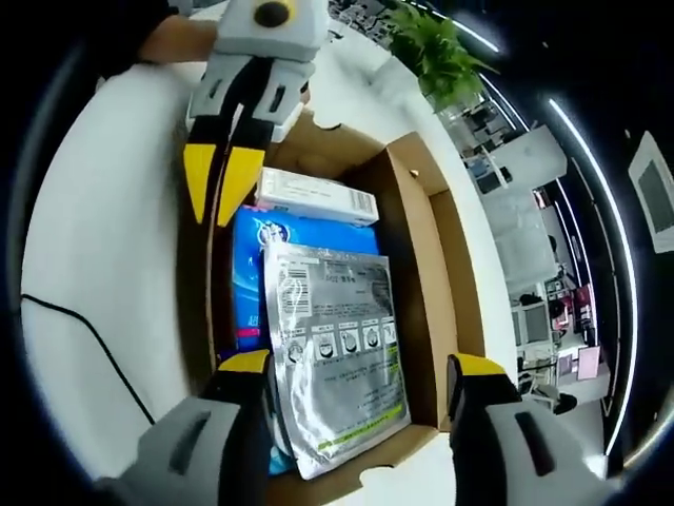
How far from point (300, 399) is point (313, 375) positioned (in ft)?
0.059

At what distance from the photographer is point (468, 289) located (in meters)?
0.283

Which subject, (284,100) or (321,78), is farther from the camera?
(321,78)

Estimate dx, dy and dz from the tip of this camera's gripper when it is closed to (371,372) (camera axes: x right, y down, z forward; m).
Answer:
(0.004, 0.033, 0.024)

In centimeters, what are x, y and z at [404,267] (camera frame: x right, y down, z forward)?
(4.8, 1.0, 19.2)

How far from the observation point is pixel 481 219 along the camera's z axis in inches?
29.03

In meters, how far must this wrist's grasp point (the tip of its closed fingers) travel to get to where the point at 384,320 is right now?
0.052

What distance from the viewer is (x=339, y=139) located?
199mm

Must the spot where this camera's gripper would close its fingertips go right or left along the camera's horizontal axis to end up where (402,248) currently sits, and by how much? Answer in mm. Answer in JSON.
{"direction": "right", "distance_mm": 35}

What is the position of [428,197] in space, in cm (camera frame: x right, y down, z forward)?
(12.3, -9.3, 32.9)

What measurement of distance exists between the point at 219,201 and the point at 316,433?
6.12 inches

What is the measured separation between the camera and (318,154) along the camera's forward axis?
0.211 m

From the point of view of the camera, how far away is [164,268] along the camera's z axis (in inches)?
5.39

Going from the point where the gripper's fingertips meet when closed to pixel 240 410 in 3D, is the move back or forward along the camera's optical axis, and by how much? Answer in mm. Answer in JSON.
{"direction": "back", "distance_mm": 71}

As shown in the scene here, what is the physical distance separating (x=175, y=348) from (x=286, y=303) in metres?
0.110

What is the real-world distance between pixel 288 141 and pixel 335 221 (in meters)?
0.093

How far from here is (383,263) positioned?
194 mm

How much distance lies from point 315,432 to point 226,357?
74 mm

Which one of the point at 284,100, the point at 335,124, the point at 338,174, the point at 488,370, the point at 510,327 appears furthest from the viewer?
the point at 510,327

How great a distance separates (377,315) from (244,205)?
5.22 inches

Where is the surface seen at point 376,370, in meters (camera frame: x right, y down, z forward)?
(0.020, 0.088, 0.155)

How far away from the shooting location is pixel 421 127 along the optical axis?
65.6 cm

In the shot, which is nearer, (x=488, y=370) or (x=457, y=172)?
(x=488, y=370)

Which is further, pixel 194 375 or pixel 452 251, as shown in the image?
pixel 452 251

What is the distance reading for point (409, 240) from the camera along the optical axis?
0.629ft

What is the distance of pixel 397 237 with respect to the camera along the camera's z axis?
200 millimetres

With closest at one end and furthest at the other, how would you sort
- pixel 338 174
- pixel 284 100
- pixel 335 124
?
pixel 284 100
pixel 338 174
pixel 335 124
